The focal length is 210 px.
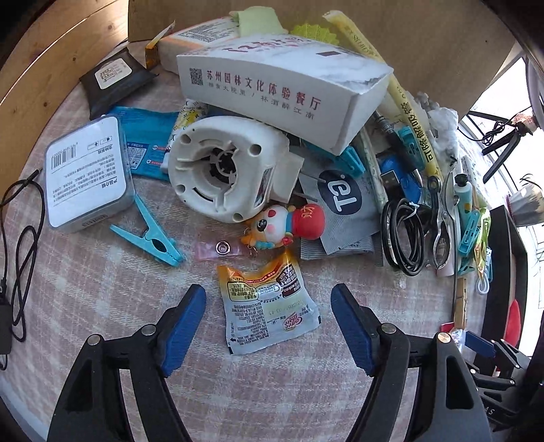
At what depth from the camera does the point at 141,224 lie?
110 millimetres

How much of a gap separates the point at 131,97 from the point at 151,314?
0.181m

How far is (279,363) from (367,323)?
0.186 feet

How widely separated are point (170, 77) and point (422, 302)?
0.300 m

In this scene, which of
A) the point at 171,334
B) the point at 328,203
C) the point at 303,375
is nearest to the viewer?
the point at 171,334

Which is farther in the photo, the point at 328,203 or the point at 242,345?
the point at 328,203

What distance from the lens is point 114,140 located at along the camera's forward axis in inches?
4.20

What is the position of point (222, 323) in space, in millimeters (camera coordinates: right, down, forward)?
(-25, 51, 103)

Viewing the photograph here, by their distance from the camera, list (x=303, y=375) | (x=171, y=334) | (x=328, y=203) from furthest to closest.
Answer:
(x=328, y=203), (x=303, y=375), (x=171, y=334)

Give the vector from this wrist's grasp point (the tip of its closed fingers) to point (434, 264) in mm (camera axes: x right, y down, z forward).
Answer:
(144, -4, 7)

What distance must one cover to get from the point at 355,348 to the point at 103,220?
15.8 cm

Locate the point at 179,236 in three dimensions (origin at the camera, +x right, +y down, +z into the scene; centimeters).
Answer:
(-5.2, 0.4, 11.3)

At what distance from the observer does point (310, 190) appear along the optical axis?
0.127 metres

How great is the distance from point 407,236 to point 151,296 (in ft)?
0.600

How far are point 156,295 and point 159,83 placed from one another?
0.179 meters

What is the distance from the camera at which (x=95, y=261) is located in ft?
0.311

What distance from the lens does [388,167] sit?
140 mm

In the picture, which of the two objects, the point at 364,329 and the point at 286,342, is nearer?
the point at 364,329

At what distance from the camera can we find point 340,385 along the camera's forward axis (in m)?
0.100

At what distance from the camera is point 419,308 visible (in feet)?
0.422

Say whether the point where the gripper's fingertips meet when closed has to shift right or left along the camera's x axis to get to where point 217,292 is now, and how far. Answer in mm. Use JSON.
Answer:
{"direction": "left", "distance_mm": 28}

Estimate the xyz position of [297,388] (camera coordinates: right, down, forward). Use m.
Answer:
(0.017, 0.094, 0.096)

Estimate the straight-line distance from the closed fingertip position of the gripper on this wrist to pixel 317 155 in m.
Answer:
0.091

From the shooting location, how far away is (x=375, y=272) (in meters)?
0.128

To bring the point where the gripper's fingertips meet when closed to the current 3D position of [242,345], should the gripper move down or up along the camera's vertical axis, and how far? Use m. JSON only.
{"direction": "down", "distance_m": 0.029}

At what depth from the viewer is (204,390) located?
3.55 inches

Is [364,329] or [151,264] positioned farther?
[151,264]
